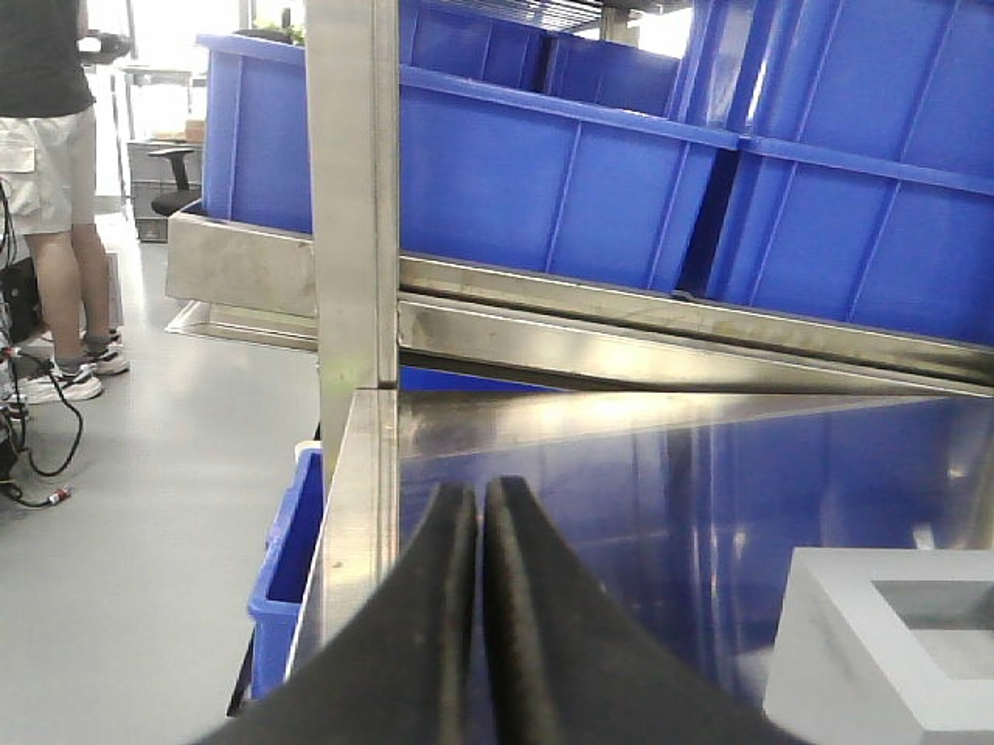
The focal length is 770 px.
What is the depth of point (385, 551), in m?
0.416
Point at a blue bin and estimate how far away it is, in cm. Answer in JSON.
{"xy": [277, 593], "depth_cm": 85.0}
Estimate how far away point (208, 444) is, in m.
2.208
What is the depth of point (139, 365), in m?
2.721
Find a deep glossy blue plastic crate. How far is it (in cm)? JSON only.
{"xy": [519, 179], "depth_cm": 69.5}
